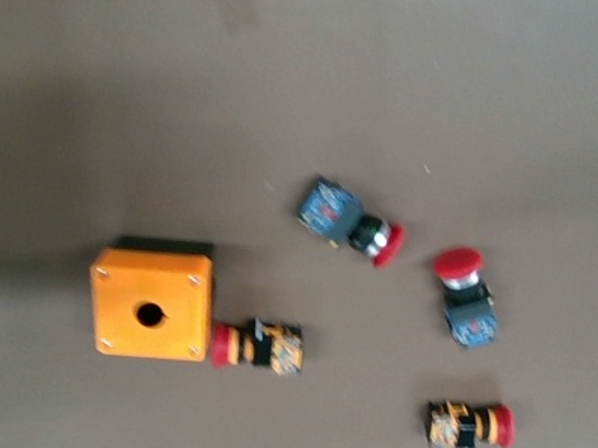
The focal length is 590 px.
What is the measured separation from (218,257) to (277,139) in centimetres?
10.5

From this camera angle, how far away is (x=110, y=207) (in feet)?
1.491

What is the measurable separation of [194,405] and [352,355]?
0.496ft

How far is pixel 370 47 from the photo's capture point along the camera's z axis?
41.5 cm

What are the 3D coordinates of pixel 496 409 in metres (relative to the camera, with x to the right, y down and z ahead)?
(0.179, 0.169, 0.512)

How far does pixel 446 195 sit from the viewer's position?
451 mm

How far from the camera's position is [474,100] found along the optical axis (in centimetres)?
42.8

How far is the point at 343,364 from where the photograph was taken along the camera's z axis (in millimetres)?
503

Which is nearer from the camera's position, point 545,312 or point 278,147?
point 278,147

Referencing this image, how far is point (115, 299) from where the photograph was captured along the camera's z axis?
16.40 inches

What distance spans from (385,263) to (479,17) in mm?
190

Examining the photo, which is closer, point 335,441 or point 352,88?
point 352,88

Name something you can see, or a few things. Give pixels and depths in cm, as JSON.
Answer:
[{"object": "orange box", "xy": [151, 303], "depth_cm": 42.6}]

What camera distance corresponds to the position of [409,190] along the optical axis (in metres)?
0.450

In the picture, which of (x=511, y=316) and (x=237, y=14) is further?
(x=511, y=316)

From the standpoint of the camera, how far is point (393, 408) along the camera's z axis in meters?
0.520

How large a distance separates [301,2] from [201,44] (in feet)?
0.240

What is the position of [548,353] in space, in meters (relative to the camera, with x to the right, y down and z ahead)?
(0.221, 0.115, 0.501)
